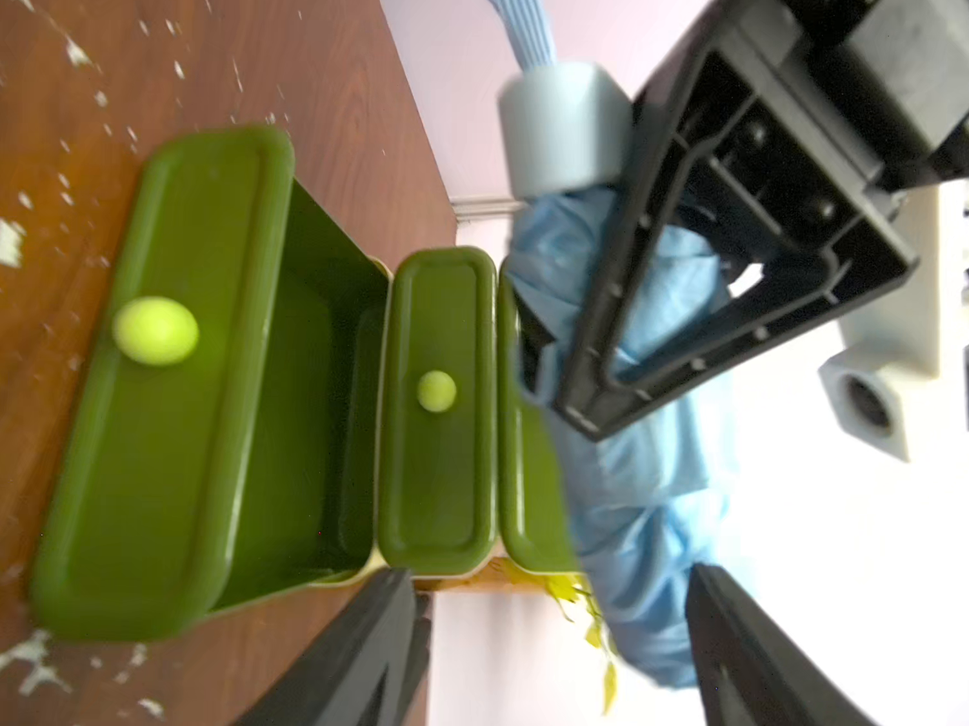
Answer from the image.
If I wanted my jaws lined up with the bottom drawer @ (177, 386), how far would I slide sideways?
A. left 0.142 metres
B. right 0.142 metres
A.
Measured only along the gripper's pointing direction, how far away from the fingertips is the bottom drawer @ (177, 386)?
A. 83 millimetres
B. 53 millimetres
A.
